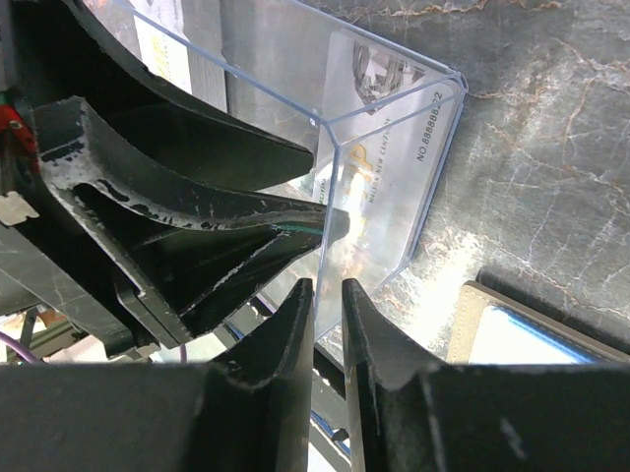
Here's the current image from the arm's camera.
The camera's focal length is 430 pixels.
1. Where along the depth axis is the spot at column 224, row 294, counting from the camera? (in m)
Around 0.167 m.
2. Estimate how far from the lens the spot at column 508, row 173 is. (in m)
Around 0.139 m.
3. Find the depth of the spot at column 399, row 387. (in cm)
Around 4.1 cm.
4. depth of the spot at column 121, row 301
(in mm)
Around 125 mm.
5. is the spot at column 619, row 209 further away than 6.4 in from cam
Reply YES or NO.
NO.
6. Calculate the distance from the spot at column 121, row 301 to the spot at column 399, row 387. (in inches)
Around 4.2 in.
